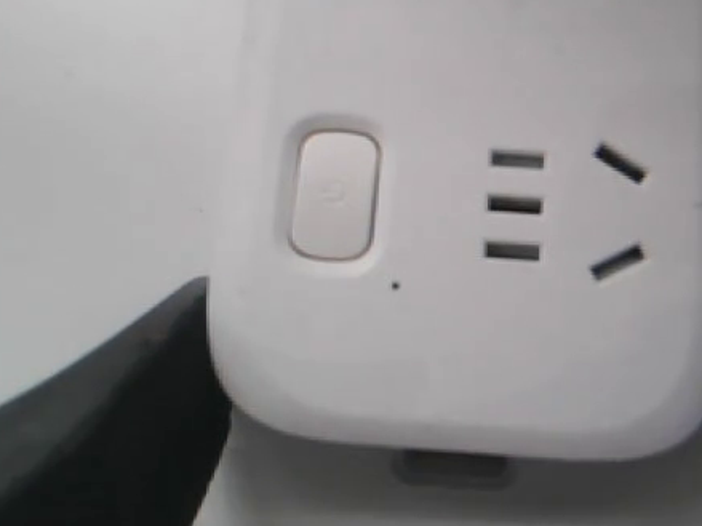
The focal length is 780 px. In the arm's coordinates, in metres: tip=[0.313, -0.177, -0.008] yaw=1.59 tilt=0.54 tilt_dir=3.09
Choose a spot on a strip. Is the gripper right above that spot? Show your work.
Strip: at (478, 349)
Where the gripper would land: (470, 361)
Offset right in the picture ≈ -0.001 m
Offset up in the picture ≈ 0.003 m
Picture right, in the arm's axes = (cos(yaw), sin(yaw)) = (cos(1.59), sin(1.59)) = (-0.019, 1.000)
Picture up, in the arm's axes = (-sin(yaw), cos(yaw)) = (-1.000, -0.019)
Move = offset right × picture right + offset up × picture up = -0.001 × (-0.019, 1.000) + 0.003 × (-1.000, -0.019) = (-0.003, -0.001) m
Target = tip + move = (0.313, -0.177) + (-0.003, -0.001) = (0.310, -0.178) m
Length of the move = √((-0.003)² + (-0.001)²) = 0.003 m
Lined up (within 0.02 m)? 0.003 < 0.02, so yes
